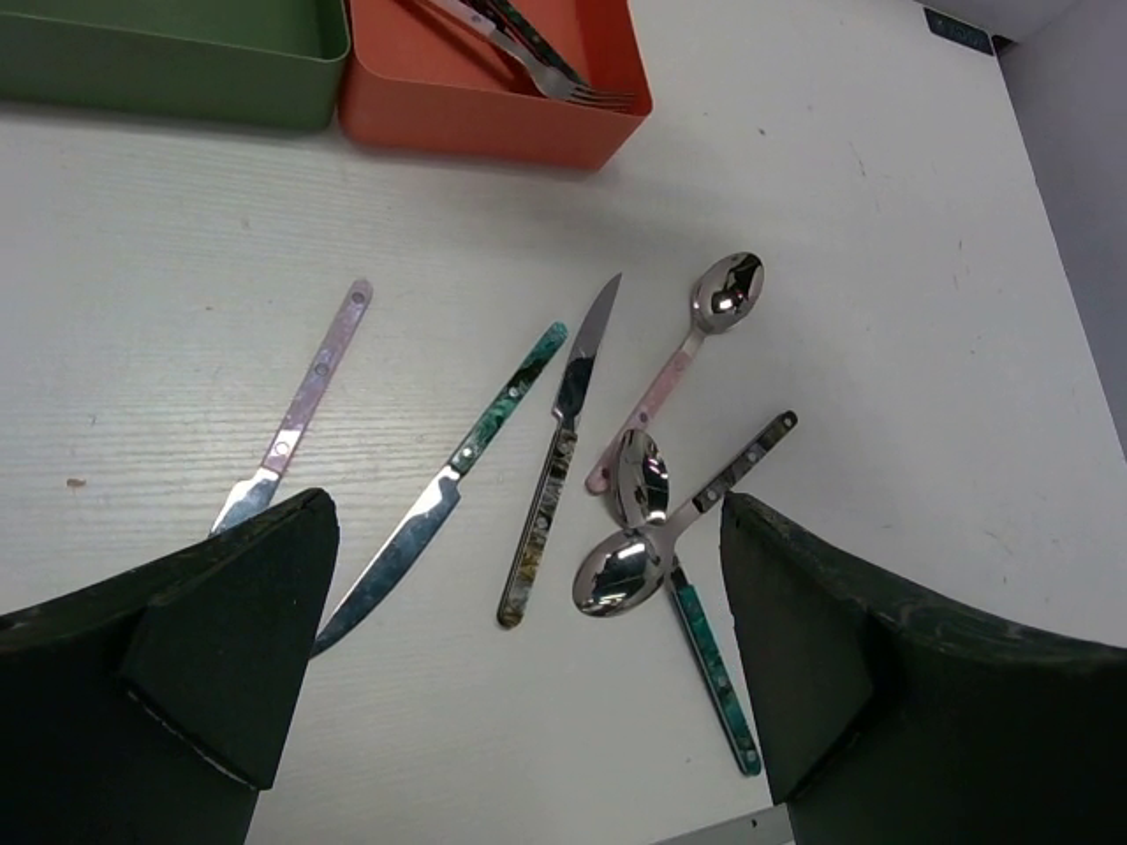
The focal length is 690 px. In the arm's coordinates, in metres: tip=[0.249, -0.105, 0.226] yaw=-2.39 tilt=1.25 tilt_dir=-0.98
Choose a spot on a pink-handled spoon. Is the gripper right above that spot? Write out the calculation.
Pink-handled spoon: pixel (726, 294)
Where the gripper would land: (345, 591)
Error right in the image ≈ 0.224 m
Error up in the image ≈ 0.204 m
Image right, in the arm's axes = (cos(yaw), sin(yaw)) = (cos(-2.39), sin(-2.39)) = (-0.731, -0.683)
Image up, in the arm's axes = (-sin(yaw), cos(yaw)) = (0.683, -0.731)
Move = error right × image right + error up × image up = 0.224 × (-0.731, -0.683) + 0.204 × (0.683, -0.731) = (-0.024, -0.302) m
New position = tip + move = (0.249, -0.105) + (-0.024, -0.302) = (0.225, -0.407) m
Distance to move = √((-0.024)² + (-0.302)²) = 0.303 m
Lined up (within 0.02 m)? 0.303 ≥ 0.02, so no
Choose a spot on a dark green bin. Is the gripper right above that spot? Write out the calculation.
Dark green bin: pixel (259, 62)
Where the gripper would land: (345, 591)
Error right in the image ≈ -0.076 m
Error up in the image ≈ 0.242 m
Image right, in the arm's axes = (cos(yaw), sin(yaw)) = (cos(-2.39), sin(-2.39)) = (-0.731, -0.683)
Image up, in the arm's axes = (-sin(yaw), cos(yaw)) = (0.683, -0.731)
Move = error right × image right + error up × image up = -0.076 × (-0.731, -0.683) + 0.242 × (0.683, -0.731) = (0.221, -0.125) m
New position = tip + move = (0.249, -0.105) + (0.221, -0.125) = (0.470, -0.230) m
Distance to move = √(0.221² + (-0.125)²) = 0.254 m
Lined up (within 0.02 m)? 0.254 ≥ 0.02, so no
